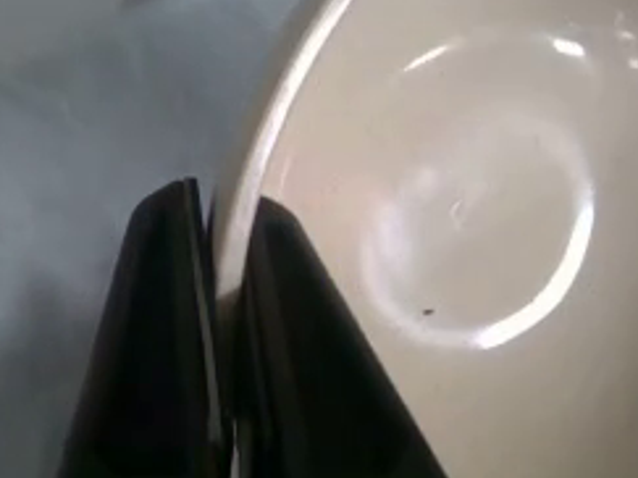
The surface at [77, 300] and the surface at [43, 177]: distance, in centimeters? A rough figure will do.
11 cm
Say the depth of the surface at [43, 177]. (Unit: centimeters) A rough figure will do.
68 cm
Which object lies further away from the lens, the surface at [87, 56] or the surface at [45, 27]?
the surface at [87, 56]
What's the distance to the surface at [164, 48] from the camera position, in centimeters? A rough figure will do.
71 cm
From this vantage point, how far off is the surface at [156, 93], in centimeters? A rough figure will do.
71 cm
If you stretched a string from the surface at [3, 80] straight to the surface at [164, 48], how long would it be, in centimeters? A rough figure will do.
14 cm
From the camera, how far is the surface at [77, 300], in centimeters? A rough figure will do.
68 cm
Does the surface at [3, 80] lie beyond 45 cm of the camera? Return a boolean.
true
